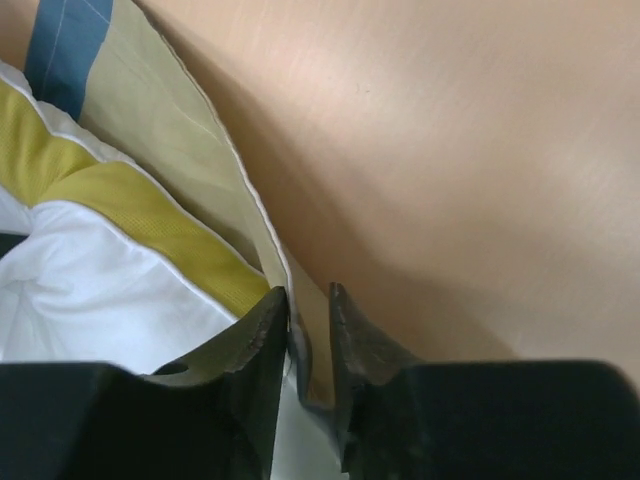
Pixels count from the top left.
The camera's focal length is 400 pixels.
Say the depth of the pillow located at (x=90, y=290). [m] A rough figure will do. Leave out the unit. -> 0.17
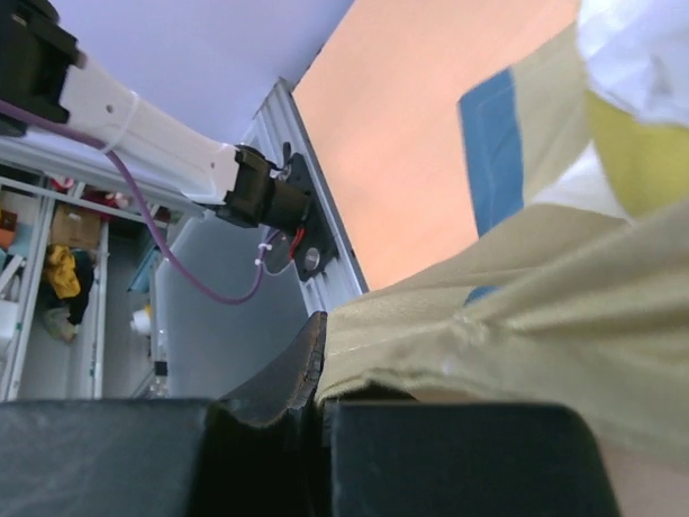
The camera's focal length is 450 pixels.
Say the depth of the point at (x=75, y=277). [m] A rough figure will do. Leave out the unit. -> 2.19
